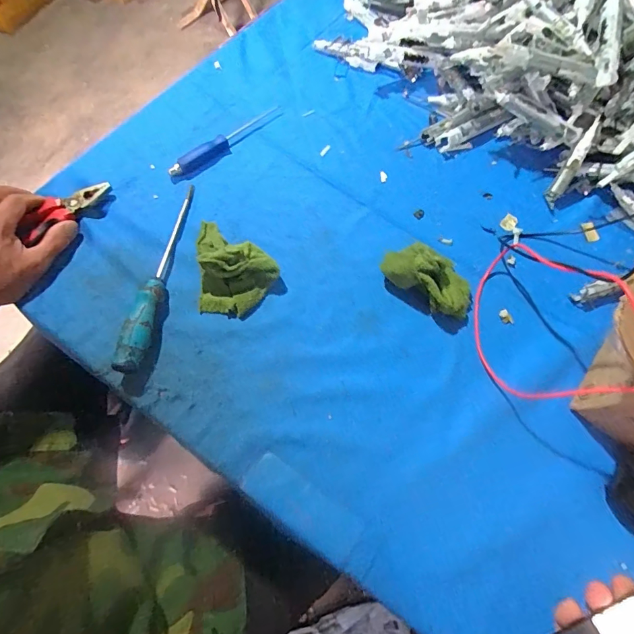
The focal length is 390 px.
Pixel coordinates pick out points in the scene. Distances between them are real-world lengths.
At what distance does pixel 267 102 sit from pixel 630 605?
67.0cm

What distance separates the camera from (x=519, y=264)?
0.486m

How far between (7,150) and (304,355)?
1531 mm

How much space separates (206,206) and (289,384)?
0.841ft

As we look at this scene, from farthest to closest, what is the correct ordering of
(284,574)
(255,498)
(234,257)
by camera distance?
(284,574), (234,257), (255,498)

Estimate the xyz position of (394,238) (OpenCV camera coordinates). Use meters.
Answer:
(0.099, -0.102, 0.496)

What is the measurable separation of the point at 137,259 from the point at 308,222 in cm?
21.2

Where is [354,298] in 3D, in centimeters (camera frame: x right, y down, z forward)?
(4.5, -2.3, 46.3)

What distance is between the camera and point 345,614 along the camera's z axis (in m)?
0.871

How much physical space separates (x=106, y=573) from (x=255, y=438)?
19.1 cm

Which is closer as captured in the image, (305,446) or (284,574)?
(305,446)

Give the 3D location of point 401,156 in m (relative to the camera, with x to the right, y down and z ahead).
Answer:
(0.119, -0.227, 0.541)

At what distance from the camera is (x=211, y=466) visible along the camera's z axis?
15.54 inches

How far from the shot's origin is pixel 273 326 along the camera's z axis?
17.54 inches

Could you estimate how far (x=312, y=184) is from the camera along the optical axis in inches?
20.63

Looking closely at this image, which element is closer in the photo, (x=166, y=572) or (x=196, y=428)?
(x=196, y=428)

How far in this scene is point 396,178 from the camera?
1.740ft

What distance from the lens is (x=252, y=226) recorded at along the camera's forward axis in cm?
49.7

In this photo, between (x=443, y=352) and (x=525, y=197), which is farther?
(x=525, y=197)

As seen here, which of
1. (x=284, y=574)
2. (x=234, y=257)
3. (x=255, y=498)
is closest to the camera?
(x=255, y=498)

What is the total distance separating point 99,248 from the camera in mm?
472

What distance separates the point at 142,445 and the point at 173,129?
28.59 inches

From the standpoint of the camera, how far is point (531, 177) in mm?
546
